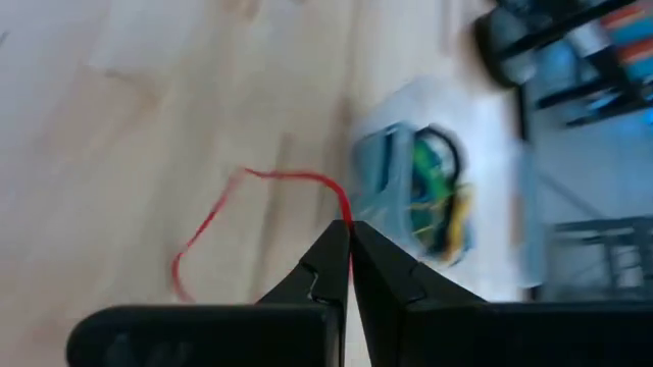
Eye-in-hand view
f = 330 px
Which is the closer of the two, the surface at [630, 257] or the surface at [564, 76]?
The surface at [630, 257]
Which is the closer of the two, the surface at [27, 180] or the surface at [620, 261]?
The surface at [27, 180]
Which is the closer of the two, the surface at [455, 25] or the surface at [557, 214]?
The surface at [455, 25]
At what distance from the camera does the surface at [589, 116] appear?
3.12 m
How much is the distance from the surface at [620, 261] to the surface at [564, 76]?
1.59 m
need distance the surface at [589, 116] to the surface at [557, 214]
1.24 m
If you measured straight from the surface at [630, 257] to the surface at [27, 180] with a ruler, what would you get?
3.39 m
